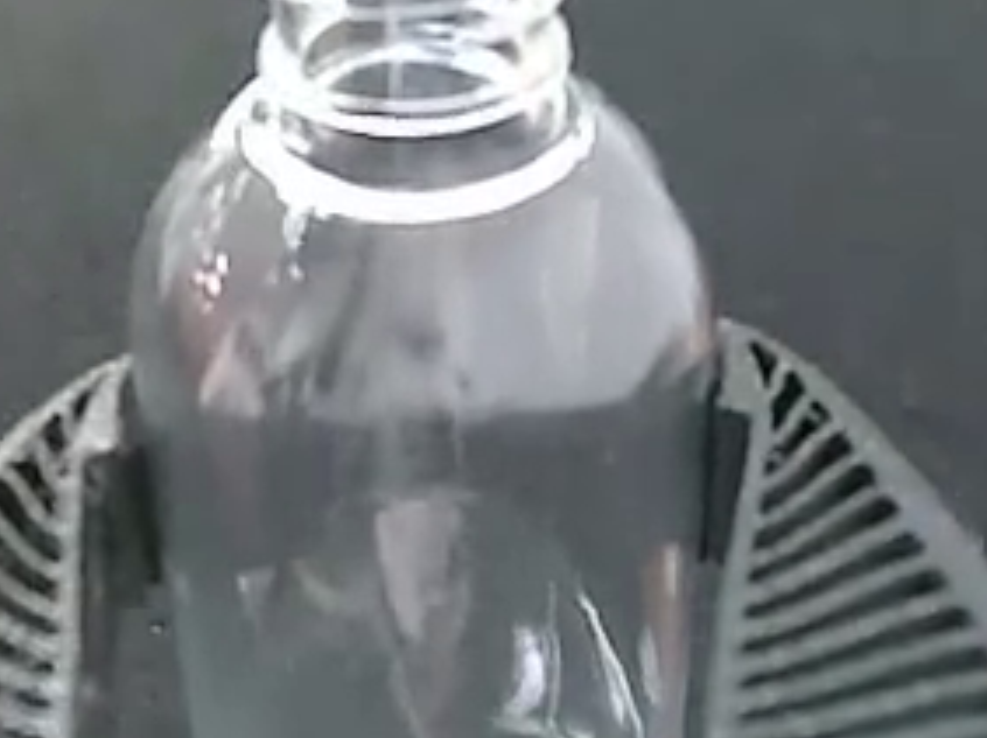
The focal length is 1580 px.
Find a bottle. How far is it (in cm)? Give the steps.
Pixel: (425, 334)
Opposite edges: (131, 414), (705, 414)
Apparent size = 705 - 131 = 574 px
Actual size ~ 4.4 cm
Distance from the camera = focal length * actual size / apparent size = 1580 * 4.4 / 574 = 12.1 cm
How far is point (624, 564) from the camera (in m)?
0.12
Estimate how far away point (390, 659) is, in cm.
11.9
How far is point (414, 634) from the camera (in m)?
0.12
